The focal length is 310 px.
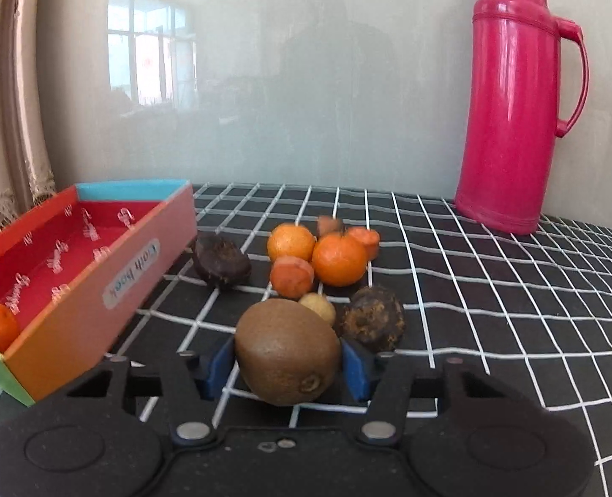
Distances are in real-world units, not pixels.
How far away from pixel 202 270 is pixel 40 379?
5.55 inches

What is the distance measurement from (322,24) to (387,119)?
0.172m

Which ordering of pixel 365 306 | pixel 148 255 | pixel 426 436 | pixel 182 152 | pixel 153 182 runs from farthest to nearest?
pixel 182 152 → pixel 153 182 → pixel 148 255 → pixel 365 306 → pixel 426 436

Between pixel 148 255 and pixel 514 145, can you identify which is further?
pixel 514 145

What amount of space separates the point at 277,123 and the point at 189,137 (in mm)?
150

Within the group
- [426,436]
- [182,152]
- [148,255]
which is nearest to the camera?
[426,436]

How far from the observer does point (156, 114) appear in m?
0.459

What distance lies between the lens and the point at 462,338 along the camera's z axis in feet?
0.633

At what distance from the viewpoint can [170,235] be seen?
25.2cm

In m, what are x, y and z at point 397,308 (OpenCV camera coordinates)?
(0.053, 0.034, 0.174)

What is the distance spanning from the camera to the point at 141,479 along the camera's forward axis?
0.036m

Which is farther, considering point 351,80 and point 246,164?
point 246,164

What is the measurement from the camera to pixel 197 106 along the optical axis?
17.61 inches

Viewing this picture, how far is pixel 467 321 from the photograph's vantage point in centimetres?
20.7

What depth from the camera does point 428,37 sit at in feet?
1.165

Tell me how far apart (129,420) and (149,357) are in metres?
0.139

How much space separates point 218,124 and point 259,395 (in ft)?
1.455

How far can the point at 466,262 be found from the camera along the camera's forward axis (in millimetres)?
282

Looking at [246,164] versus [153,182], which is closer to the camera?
[153,182]

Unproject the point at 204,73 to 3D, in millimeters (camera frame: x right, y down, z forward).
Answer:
(-155, -279, 421)

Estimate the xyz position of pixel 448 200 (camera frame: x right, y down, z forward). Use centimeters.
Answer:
(21.0, -7.2, 42.7)

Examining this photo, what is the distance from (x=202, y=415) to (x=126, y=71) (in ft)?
1.919

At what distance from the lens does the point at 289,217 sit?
361 millimetres
